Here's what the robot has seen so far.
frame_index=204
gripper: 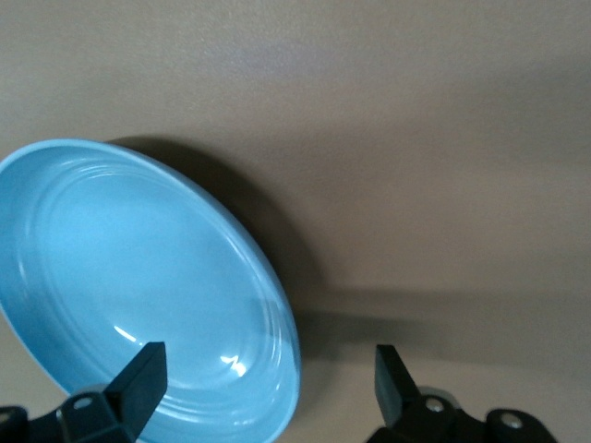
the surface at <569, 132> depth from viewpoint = 4.6 inches
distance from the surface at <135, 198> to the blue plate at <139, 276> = 1.9 inches
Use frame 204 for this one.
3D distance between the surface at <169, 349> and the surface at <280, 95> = 6.4 inches
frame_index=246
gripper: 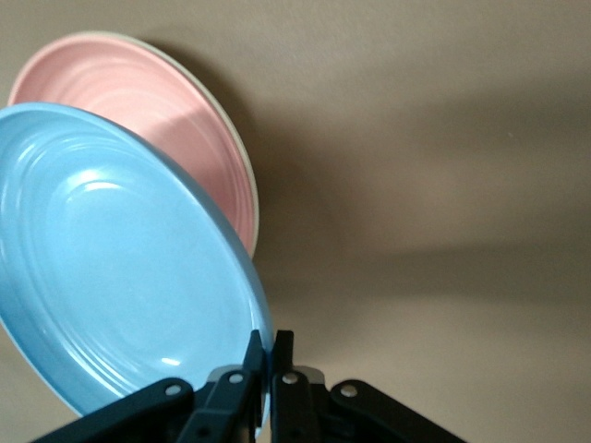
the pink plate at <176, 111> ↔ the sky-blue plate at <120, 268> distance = 4.7 inches
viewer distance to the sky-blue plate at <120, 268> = 6.7 inches
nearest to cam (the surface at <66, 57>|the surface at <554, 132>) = the surface at <554, 132>
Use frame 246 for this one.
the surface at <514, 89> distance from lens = 7.1 inches
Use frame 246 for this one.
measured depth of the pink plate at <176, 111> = 9.4 inches
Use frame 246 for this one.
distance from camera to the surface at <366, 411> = 3.9 inches
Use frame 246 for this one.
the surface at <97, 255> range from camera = 6.8 inches
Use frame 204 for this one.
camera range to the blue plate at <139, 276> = 7.8 inches
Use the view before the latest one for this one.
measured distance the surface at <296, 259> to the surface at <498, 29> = 4.5 inches
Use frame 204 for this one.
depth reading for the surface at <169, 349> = 8.5 inches
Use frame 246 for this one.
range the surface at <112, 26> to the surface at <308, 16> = 5.4 inches
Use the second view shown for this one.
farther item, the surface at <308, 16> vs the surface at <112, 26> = the surface at <112, 26>
